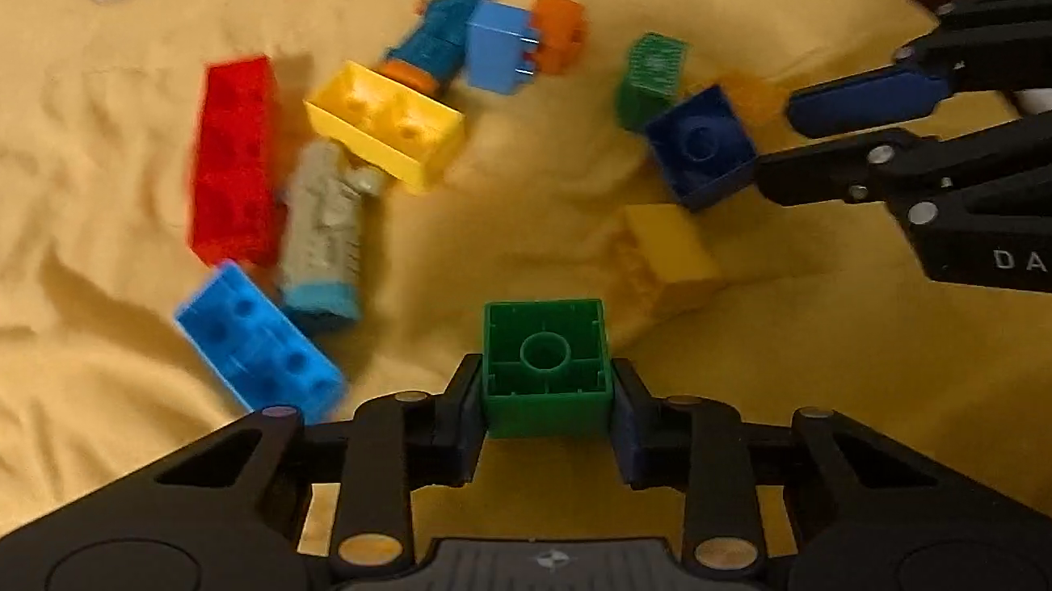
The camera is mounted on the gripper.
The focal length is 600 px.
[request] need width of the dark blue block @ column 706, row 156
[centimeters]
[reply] 3.1 centimeters.
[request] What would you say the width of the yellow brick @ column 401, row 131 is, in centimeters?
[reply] 2.8 centimeters.
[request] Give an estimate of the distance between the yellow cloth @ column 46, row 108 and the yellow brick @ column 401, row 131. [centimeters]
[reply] 16.7 centimeters.
